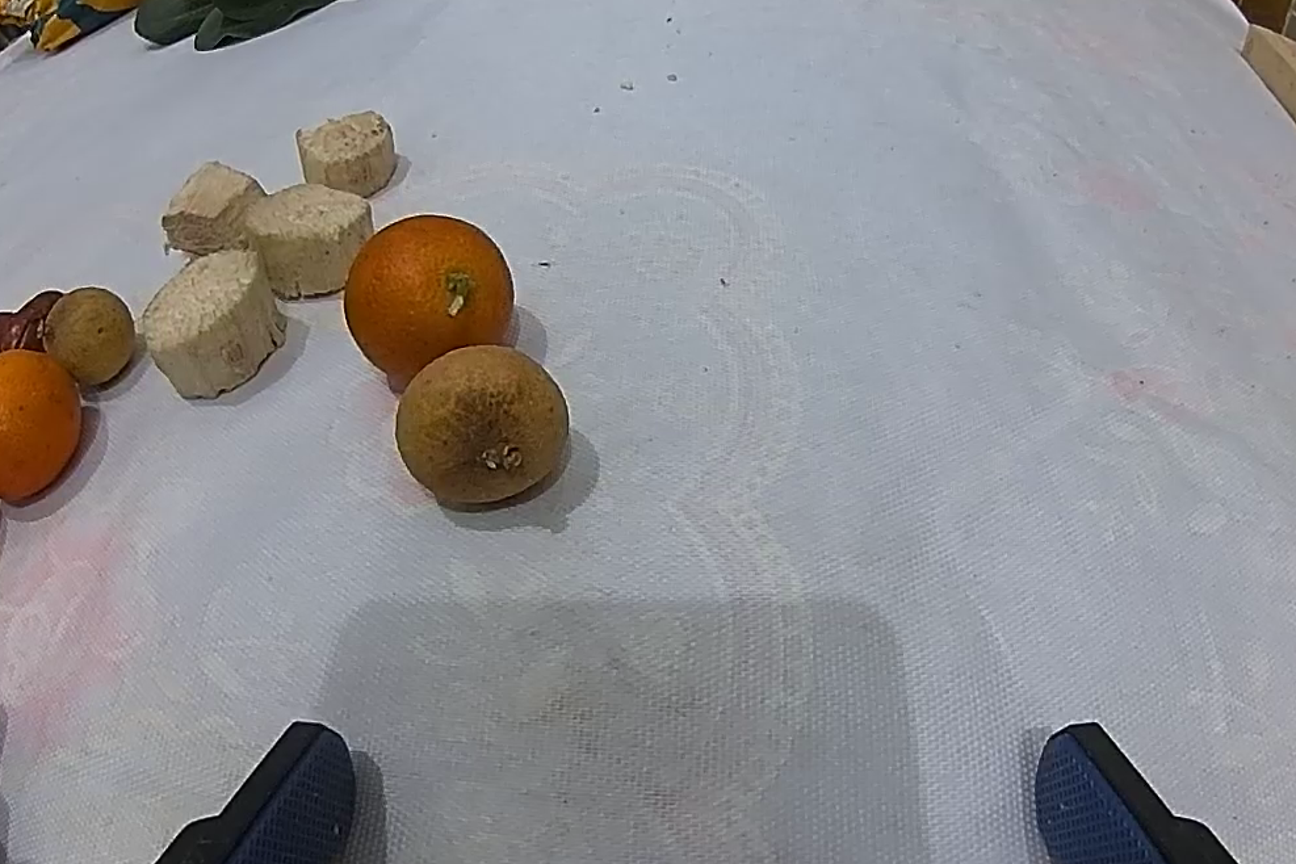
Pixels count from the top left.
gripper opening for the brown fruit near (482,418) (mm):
28
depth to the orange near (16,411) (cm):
12.7
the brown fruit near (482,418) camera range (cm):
12.3
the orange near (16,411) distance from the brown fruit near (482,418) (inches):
4.3
